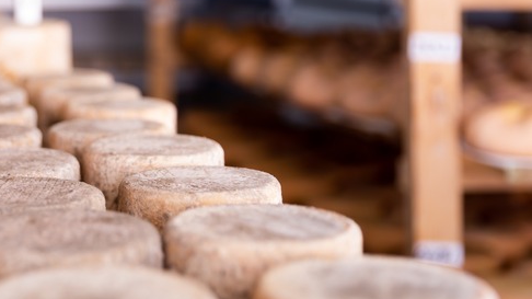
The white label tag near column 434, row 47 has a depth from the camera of 1.97 m.
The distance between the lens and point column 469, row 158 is 2.03 m.
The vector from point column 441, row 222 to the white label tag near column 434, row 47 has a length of 0.24 m.
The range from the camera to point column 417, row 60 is 1.97 m.
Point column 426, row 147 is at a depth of 2.00 m.
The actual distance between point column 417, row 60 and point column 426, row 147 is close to 0.12 m.
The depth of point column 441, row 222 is 2.03 m.
